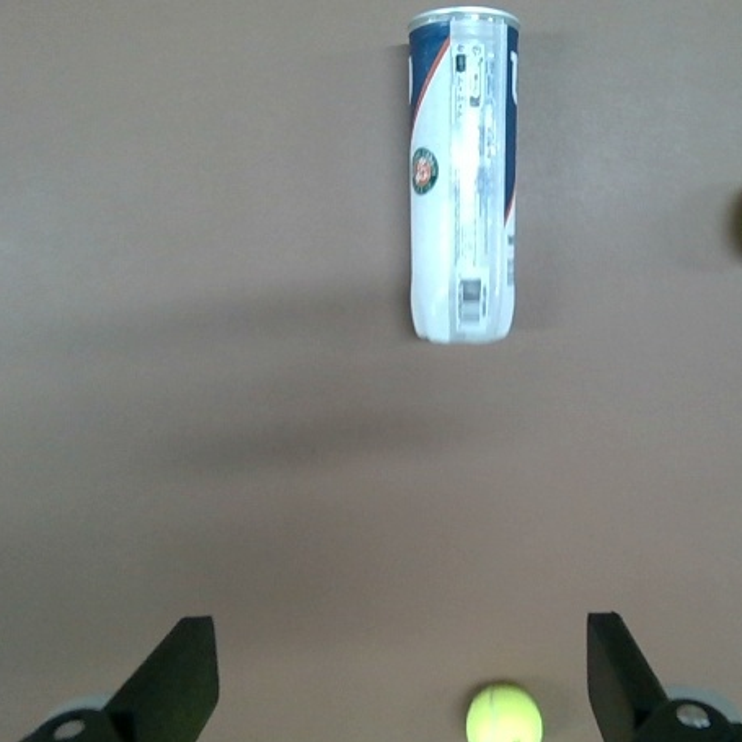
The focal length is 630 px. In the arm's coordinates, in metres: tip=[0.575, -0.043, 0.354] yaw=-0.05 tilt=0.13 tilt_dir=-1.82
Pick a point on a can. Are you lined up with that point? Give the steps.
Can: pixel (463, 57)
Where the gripper would land: (437, 360)
Offset right in the image ≈ 0.020 m
Offset up in the image ≈ 0.205 m
Image right, in the arm's axes = (cos(yaw), sin(yaw)) = (cos(-0.05), sin(-0.05)) = (0.999, -0.050)
Image up, in the arm's axes = (-sin(yaw), cos(yaw)) = (0.050, 0.999)
Move = offset right × image right + offset up × image up = 0.020 × (0.999, -0.050) + 0.205 × (0.050, 0.999) = (0.030, 0.204) m
Target = tip + move = (0.575, -0.043) + (0.030, 0.204) = (0.605, 0.161) m
Length of the move = √(0.030² + 0.204²) = 0.206 m
Lined up (within 0.02 m)? 0.206 ≥ 0.02, so no
